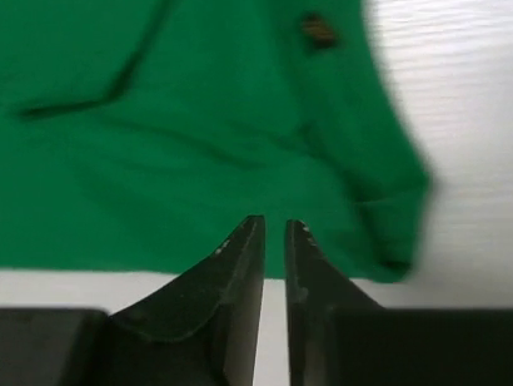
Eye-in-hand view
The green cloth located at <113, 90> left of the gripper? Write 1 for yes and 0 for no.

1

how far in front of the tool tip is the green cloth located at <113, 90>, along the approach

~11.9 cm

